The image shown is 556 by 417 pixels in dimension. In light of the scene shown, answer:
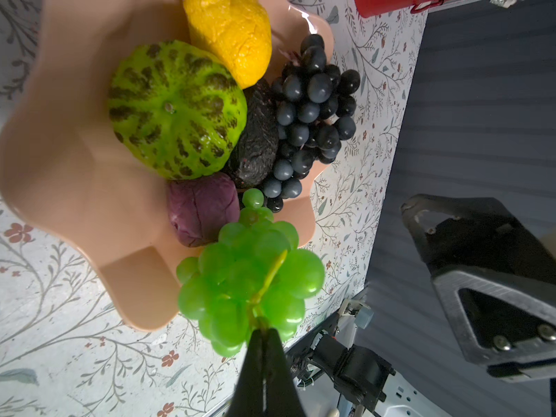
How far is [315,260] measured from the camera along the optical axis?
0.397ft

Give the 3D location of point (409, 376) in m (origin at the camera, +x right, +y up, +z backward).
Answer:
(0.369, -0.444, -0.686)

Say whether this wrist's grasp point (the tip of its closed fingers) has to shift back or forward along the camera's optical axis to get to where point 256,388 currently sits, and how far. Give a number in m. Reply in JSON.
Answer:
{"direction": "back", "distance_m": 0.029}

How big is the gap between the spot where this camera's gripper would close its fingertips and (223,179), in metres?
0.104

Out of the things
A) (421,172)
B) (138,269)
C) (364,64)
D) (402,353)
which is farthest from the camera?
(402,353)

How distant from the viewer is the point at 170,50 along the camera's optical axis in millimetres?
118

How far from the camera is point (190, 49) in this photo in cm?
12.2

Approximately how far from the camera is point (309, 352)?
496 mm

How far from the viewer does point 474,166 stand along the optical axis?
0.578 m

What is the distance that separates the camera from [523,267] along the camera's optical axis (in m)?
0.163

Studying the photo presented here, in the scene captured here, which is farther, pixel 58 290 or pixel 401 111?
pixel 401 111

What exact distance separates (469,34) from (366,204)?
17.40 inches

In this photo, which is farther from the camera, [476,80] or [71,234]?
[476,80]

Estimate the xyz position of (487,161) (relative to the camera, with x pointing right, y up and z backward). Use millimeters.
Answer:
(474, 99, -565)

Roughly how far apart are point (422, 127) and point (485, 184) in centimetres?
19.1

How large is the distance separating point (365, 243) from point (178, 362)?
19.93 inches

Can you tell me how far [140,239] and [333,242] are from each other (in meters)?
0.387

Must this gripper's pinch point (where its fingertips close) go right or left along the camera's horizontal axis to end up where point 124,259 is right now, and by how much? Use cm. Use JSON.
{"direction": "left", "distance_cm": 8.3}

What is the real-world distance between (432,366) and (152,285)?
2.579 ft

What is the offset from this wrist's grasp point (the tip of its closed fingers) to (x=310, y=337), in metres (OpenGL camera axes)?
(0.074, -0.204, -0.407)

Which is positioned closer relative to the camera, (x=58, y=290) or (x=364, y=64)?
(x=58, y=290)

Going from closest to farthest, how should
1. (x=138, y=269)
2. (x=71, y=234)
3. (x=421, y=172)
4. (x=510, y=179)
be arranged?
(x=71, y=234) → (x=138, y=269) → (x=510, y=179) → (x=421, y=172)

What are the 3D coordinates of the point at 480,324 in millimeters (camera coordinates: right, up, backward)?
(125, -67, -154)

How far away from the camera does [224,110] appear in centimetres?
12.5

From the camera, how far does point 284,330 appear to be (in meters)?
0.112

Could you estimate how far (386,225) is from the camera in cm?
69.8

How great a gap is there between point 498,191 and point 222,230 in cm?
67.3
